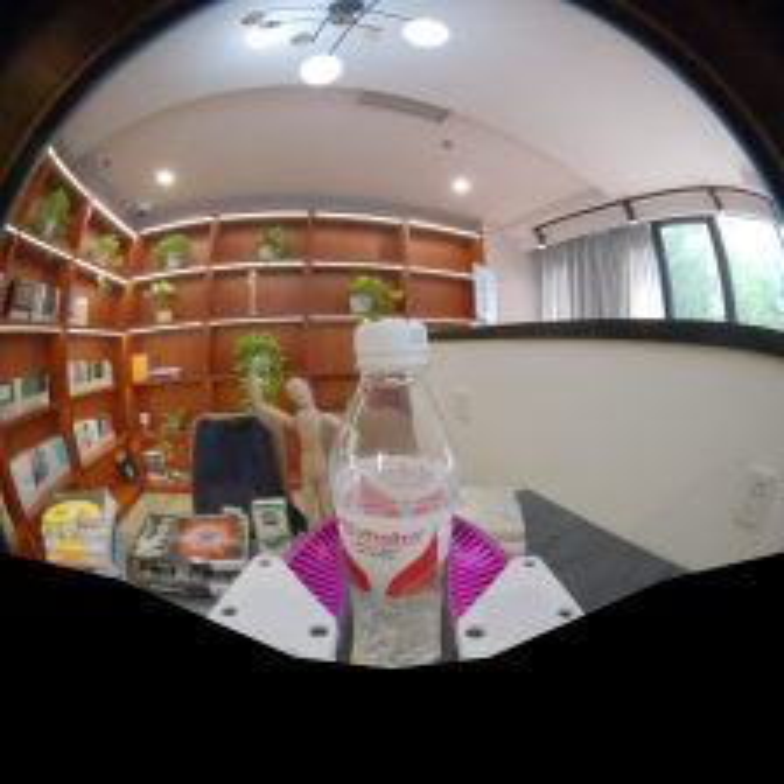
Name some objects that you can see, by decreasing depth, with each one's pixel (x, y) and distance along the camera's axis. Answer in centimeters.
1. green potted plant: [372, 299]; 227.6 cm
2. green potted plant: [274, 243]; 203.7 cm
3. green potted plant: [176, 421]; 203.2 cm
4. green potted plant: [257, 344]; 201.9 cm
5. gray curtain: [603, 274]; 201.3 cm
6. wooden bookshelf: [173, 302]; 196.1 cm
7. yellow book: [141, 362]; 185.5 cm
8. green potted plant: [162, 292]; 179.9 cm
9. green potted plant: [176, 250]; 174.9 cm
10. white wall socket: [463, 407]; 100.9 cm
11. black chair: [239, 460]; 94.2 cm
12. wooden mannequin: [316, 491]; 43.1 cm
13. green white small box: [271, 516]; 41.2 cm

